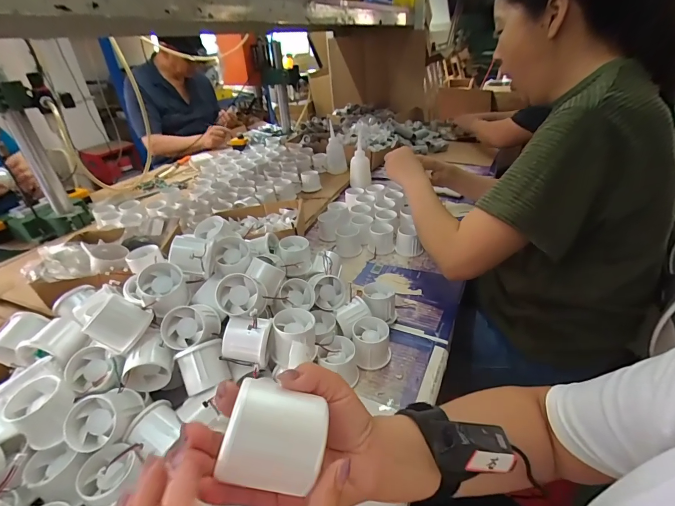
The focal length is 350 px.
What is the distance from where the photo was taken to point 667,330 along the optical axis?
534mm

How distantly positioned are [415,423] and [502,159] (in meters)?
1.138

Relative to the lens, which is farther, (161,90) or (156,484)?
(161,90)

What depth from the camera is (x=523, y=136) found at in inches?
47.30

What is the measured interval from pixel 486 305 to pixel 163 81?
178.3cm

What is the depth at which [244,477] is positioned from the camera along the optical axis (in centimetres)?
20.0

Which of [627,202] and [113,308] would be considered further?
[627,202]

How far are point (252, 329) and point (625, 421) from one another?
350 mm

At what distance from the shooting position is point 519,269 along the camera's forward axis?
62.7 cm

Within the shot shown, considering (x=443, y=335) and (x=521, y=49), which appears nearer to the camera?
(x=443, y=335)

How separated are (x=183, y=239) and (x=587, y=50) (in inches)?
26.97

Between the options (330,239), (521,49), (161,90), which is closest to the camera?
(521,49)

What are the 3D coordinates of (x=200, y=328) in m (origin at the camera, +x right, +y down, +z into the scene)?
(-0.165, 0.091, 0.418)

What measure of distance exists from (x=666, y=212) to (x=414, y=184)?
1.299 feet

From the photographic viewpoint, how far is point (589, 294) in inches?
22.29

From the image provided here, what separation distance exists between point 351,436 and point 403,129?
1305 millimetres

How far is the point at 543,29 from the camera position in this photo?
56.6 centimetres

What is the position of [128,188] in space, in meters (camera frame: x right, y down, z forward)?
(-0.716, -0.222, 1.186)

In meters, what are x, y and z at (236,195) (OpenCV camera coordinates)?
(-0.273, -0.156, 0.935)

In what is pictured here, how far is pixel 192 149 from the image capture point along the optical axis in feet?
5.430

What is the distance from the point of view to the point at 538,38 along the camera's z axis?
569mm

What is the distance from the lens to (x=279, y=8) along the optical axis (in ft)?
2.481

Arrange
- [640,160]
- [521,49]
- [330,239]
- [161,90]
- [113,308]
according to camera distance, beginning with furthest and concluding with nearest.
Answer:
[161,90] > [330,239] > [521,49] > [640,160] > [113,308]
